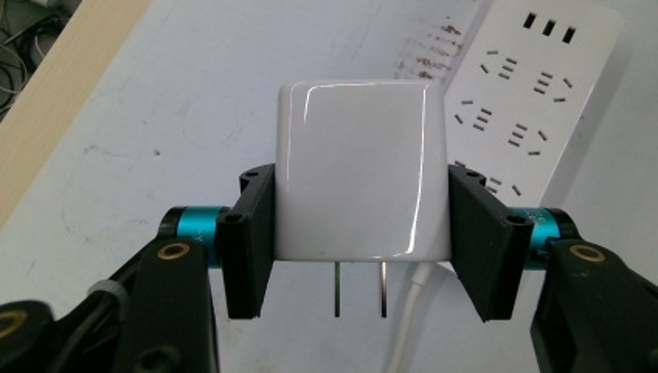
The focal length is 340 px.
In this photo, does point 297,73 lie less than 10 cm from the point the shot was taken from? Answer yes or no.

no

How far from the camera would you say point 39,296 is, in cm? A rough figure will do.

28

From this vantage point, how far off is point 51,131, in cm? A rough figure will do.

32

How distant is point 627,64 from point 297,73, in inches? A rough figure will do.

10

